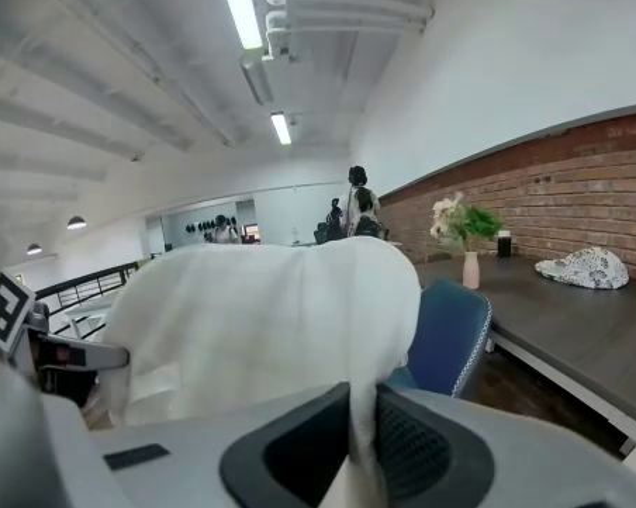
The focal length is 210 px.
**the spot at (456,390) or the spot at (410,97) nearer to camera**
spot at (456,390)

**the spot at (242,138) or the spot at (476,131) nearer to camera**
spot at (476,131)

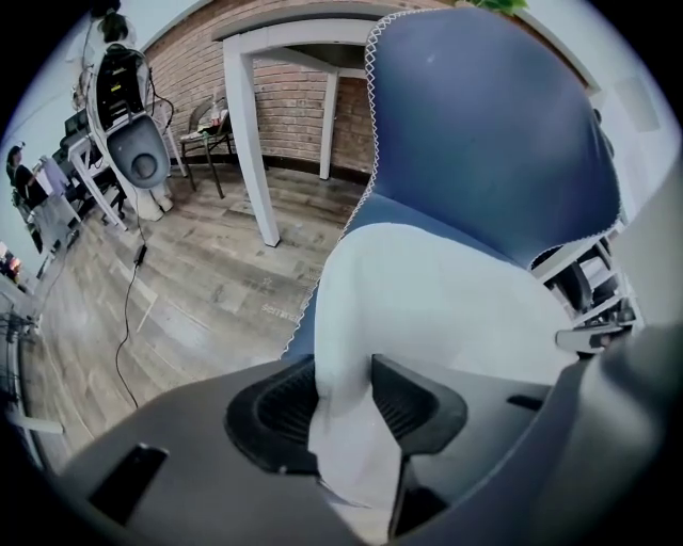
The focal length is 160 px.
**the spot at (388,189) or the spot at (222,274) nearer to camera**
spot at (388,189)

